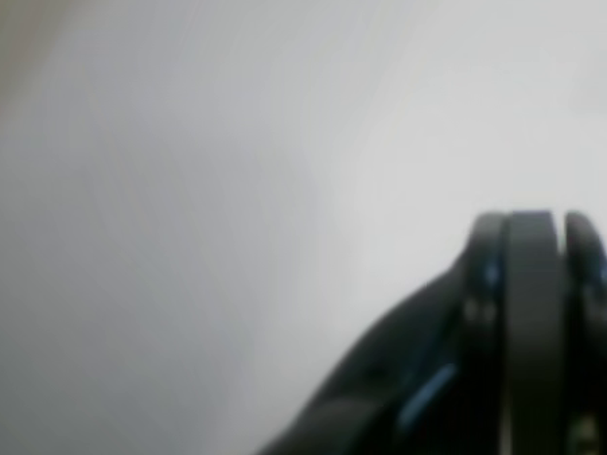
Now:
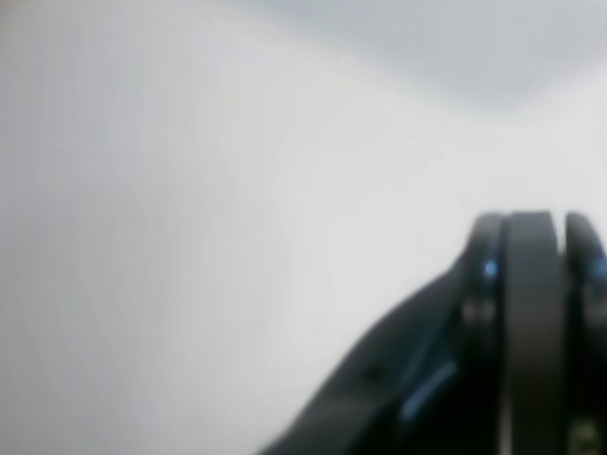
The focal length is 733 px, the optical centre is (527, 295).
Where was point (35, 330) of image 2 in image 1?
[309, 31]
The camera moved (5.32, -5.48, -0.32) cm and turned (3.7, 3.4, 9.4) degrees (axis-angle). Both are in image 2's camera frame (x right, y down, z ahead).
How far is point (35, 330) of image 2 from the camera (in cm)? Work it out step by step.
Match in image 1: (309, 31)
Lens distortion: small
Without the rotation = (309, 31) rotated by (-3.7, -3.4, -9.4) degrees = (229, 121)
Parallax in y = 121 - 330 = -209 px
Pixels from centre = 121 - 295 = -174 px
Depth = (focal length * move down - pixels from centre * move ahead) / parallax = (733 * (-5.48) - (-174) * (-0.32)) / (-209) = (-4016.84 - 55.68) / (-209) = -4072.52 / (-209) = 19.5 cm
